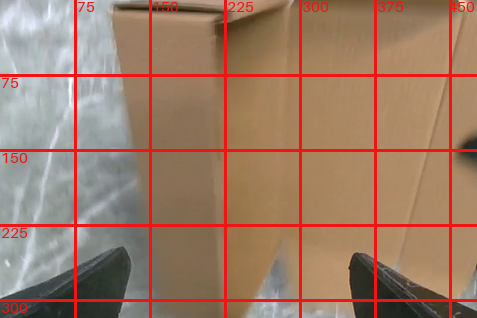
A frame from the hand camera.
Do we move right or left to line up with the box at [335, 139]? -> right
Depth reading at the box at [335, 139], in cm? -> approximately 24.8 centimetres
